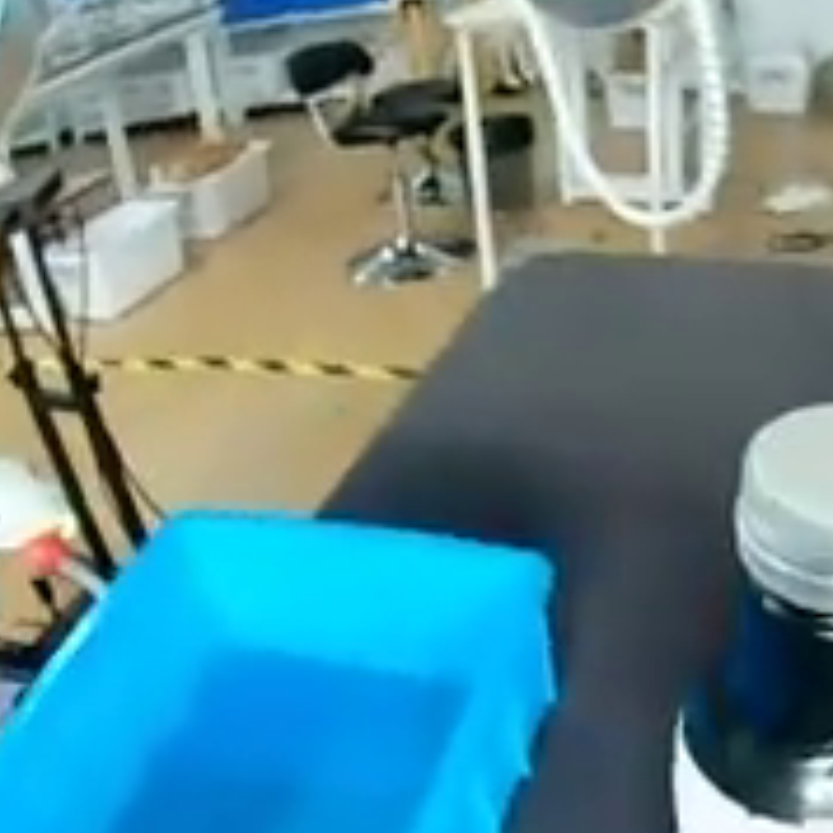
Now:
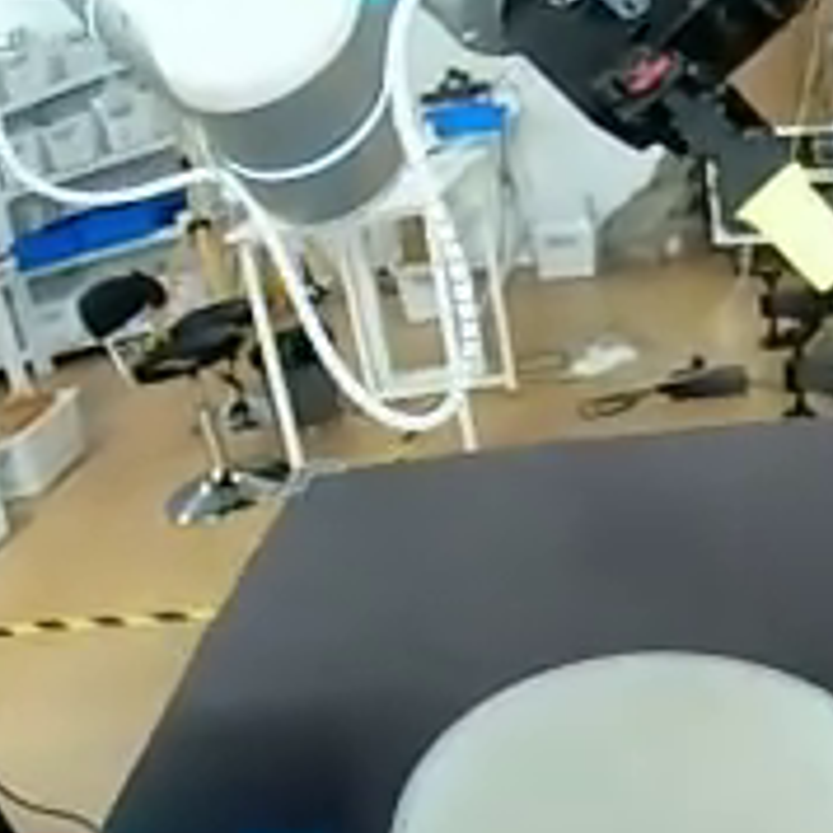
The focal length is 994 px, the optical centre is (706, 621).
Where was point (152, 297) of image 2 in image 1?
[358, 65]
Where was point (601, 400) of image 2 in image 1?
[790, 236]
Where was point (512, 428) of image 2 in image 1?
[700, 244]
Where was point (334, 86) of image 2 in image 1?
out of view
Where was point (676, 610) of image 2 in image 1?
out of view
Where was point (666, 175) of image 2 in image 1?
out of view
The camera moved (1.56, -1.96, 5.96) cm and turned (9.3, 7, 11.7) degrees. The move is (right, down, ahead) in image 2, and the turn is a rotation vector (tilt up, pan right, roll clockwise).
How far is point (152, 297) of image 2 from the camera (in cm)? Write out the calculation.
Same point in image 1: (358, 65)
Lens distortion: too large to triangulate
Estimated depth ≈ 225.1 cm
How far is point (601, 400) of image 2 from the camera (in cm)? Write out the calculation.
Same point in image 1: (790, 236)
Lens distortion: too large to triangulate
Estimated depth ≈ 272.5 cm
